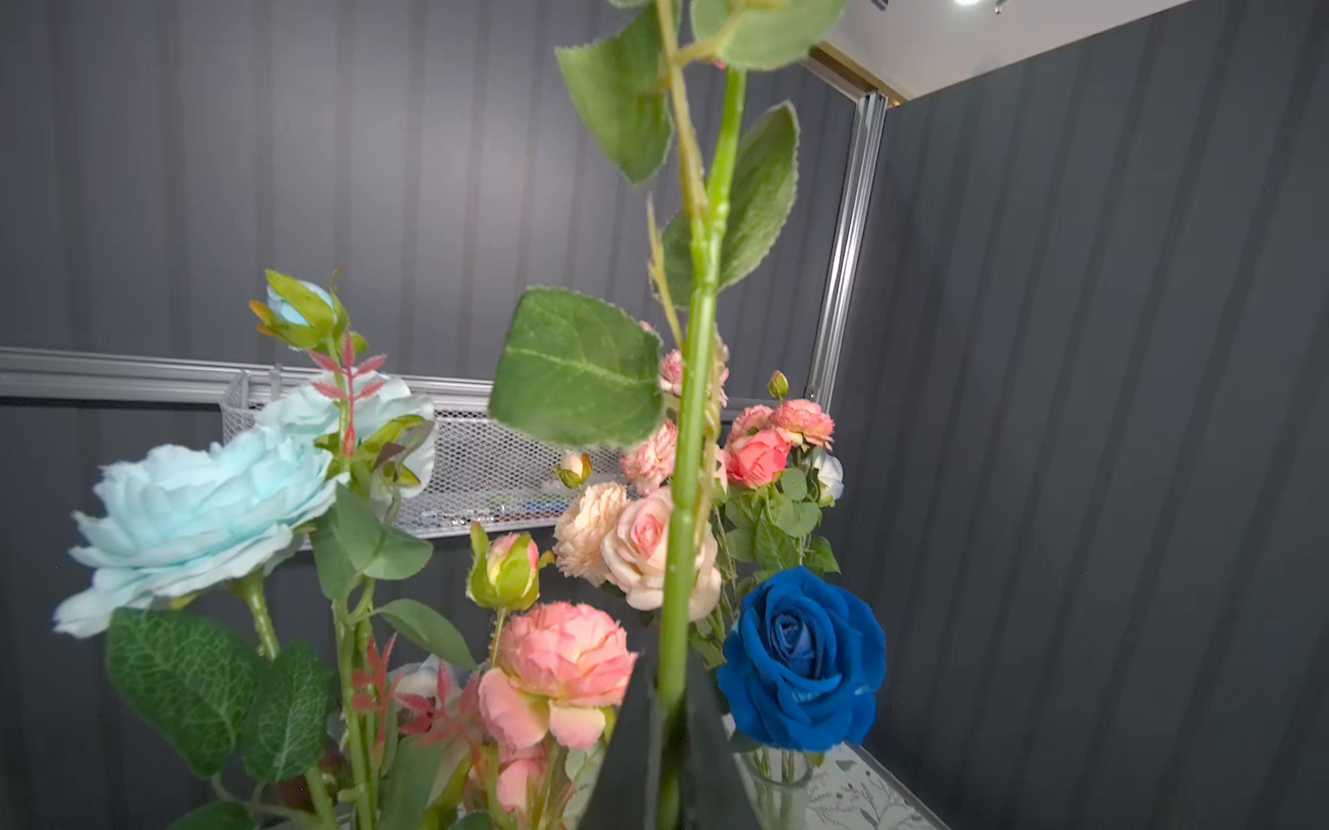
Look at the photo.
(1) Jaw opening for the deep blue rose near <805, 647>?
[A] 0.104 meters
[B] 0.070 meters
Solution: B
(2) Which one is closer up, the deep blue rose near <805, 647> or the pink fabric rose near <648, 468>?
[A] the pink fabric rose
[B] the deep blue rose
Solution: B
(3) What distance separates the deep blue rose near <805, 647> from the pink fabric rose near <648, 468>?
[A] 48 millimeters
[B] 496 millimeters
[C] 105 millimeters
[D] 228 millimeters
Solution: D
